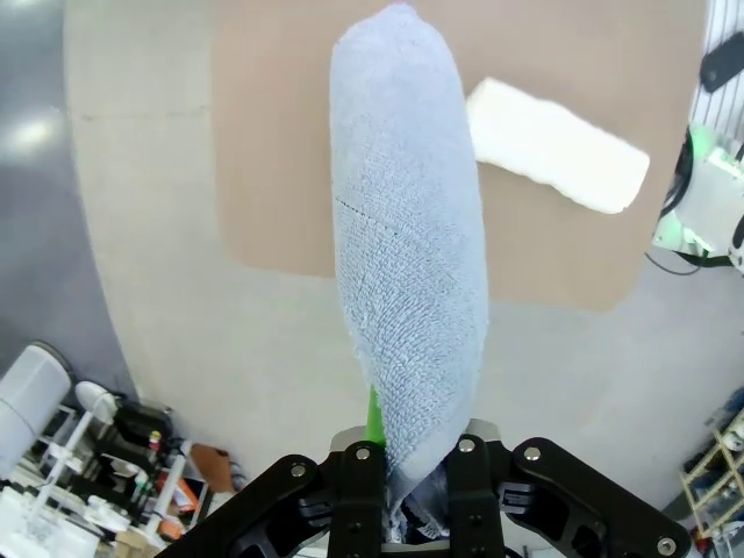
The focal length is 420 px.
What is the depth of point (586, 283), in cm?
55.0
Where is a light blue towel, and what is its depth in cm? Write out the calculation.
Location: (403, 171)
Edges: (338, 275), (485, 266)
Size in pixels = √((485 - 338)² + (275 - 266)²) = 147 px
Actual size ≈ 5.0 cm
Distance from the camera = focal length · actual size / size in pixels = 420 · 5.0 / 147 = 14.3 cm
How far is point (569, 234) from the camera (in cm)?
51.4
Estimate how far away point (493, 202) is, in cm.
50.1
